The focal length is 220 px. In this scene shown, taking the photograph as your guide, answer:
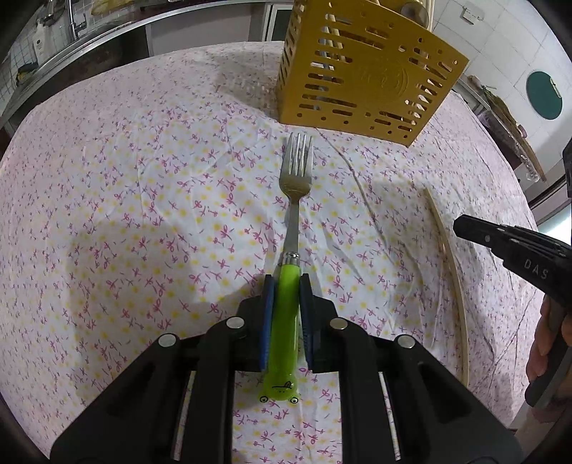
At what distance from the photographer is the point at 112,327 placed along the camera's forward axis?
0.092 m

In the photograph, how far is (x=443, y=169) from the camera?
0.683 ft

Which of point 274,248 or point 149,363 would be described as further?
point 274,248

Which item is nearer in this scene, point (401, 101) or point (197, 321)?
point (197, 321)

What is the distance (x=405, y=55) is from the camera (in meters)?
0.114

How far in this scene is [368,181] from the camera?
0.565ft

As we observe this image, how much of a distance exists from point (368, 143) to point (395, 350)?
0.609 feet

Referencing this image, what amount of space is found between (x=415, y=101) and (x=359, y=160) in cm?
8.6

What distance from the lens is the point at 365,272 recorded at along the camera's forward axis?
0.139 meters

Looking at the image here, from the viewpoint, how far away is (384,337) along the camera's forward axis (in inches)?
4.81

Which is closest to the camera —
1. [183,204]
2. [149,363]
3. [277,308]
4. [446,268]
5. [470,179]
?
[149,363]

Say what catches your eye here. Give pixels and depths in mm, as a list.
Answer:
- slotted yellow plastic utensil holder (365, 75): 137 mm
- green-handled steel fork (295, 178): 153 mm

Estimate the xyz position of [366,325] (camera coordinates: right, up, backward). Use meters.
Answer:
(0.051, -0.062, -0.124)

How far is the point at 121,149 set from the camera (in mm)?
139

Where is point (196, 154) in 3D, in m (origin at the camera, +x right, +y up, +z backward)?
(-0.067, 0.055, -0.151)

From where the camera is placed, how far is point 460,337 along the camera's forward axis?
130 millimetres

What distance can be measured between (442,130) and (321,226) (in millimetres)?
287

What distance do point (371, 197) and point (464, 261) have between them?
4.77 inches
